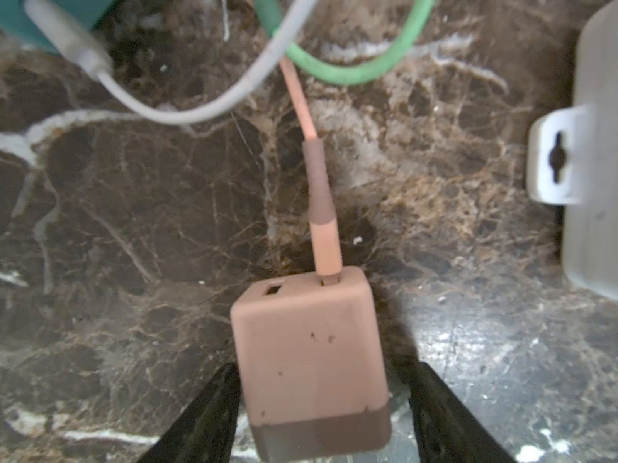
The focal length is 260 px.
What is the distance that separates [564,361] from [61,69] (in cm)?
20.0

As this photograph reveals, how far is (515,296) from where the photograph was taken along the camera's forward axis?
0.088 m

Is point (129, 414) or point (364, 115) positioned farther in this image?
point (129, 414)

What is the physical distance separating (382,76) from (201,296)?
0.313 feet

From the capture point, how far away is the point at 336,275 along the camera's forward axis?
0.250ft

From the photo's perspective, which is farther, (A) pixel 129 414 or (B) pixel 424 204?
(A) pixel 129 414

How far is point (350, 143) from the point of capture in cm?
8.6

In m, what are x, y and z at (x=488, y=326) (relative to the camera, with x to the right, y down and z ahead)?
(0.066, 0.033, 0.091)

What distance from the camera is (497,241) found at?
0.283 ft

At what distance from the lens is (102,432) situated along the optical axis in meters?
0.110

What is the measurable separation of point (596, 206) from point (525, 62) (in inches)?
1.81

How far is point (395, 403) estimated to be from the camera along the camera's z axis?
9.8 cm

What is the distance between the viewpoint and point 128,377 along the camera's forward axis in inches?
4.14

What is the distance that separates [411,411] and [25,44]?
0.177m

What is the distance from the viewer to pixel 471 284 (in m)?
0.089

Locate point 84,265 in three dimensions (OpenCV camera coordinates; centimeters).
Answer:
(-8.2, 1.2, 10.0)

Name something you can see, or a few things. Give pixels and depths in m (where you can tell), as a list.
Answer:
- pink charger plug (308, 361)
- marble (116, 240): 0.098 m
